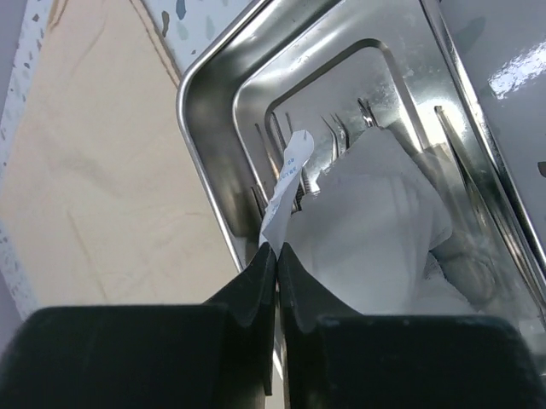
Question: how far r the fingers from the white packet
[mm] No need to be exact. Format: JSON
Answer: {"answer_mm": 22}

